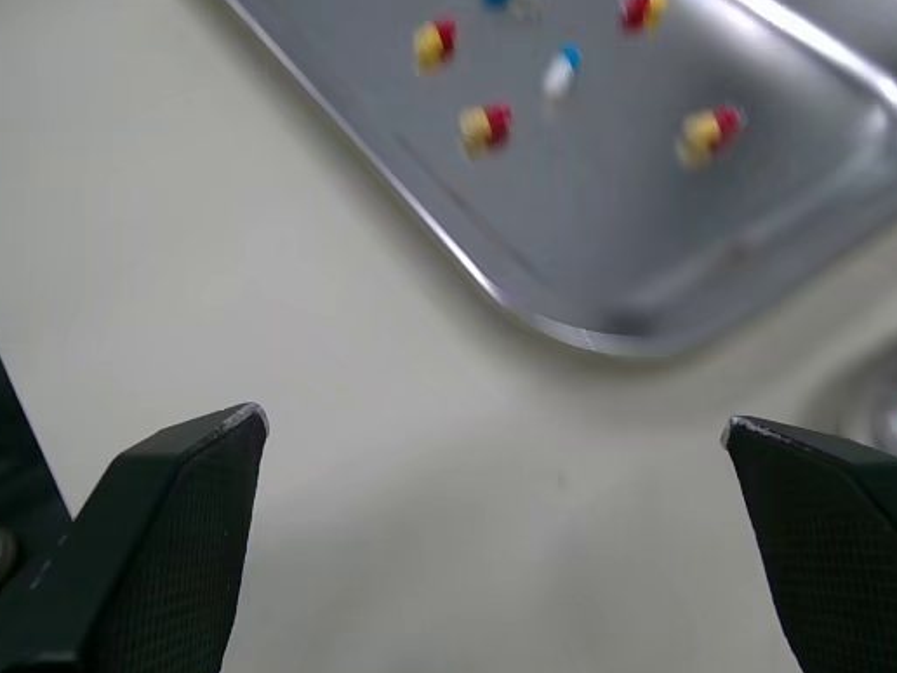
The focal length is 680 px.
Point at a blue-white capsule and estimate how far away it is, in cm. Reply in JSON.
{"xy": [560, 73], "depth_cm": 23.0}
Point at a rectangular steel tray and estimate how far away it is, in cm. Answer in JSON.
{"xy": [630, 253], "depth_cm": 20.1}
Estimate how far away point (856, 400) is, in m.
0.18
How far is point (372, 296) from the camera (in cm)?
19.4
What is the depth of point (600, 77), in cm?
24.1
